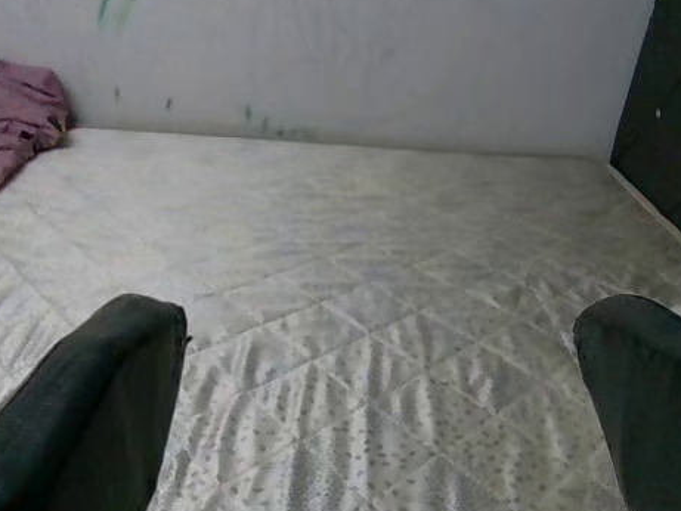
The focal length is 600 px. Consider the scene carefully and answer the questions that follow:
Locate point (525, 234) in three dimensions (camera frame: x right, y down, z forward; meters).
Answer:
(0.312, -0.035, 1.020)

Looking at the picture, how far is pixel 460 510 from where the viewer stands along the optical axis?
535 mm

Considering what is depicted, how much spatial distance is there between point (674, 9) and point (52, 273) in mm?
1158

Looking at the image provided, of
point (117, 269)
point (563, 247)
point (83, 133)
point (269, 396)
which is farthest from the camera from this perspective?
point (83, 133)

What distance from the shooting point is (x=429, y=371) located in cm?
69.9

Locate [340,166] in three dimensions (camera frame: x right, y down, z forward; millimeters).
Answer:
(0, -182, 1246)

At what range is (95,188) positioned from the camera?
109.2 cm

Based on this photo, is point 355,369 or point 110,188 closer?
point 355,369

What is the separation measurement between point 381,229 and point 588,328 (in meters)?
0.904

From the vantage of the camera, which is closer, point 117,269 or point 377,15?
point 117,269

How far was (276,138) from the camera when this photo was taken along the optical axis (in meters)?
1.378

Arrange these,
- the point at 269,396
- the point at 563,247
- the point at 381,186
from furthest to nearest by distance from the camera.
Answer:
1. the point at 381,186
2. the point at 563,247
3. the point at 269,396

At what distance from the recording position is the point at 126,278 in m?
0.838

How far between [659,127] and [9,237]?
1.150 m

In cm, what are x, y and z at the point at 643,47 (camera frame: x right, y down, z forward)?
(60.9, -41.6, 122.8)

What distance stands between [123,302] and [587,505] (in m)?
0.575

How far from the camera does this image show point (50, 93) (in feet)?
4.260

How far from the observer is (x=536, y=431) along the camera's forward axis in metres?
0.625

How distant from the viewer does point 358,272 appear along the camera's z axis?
88.2cm

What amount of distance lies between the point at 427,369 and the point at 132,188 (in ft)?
2.218

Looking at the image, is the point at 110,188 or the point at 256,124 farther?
the point at 256,124

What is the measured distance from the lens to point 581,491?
562 mm

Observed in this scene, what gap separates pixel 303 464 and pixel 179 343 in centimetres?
50.9
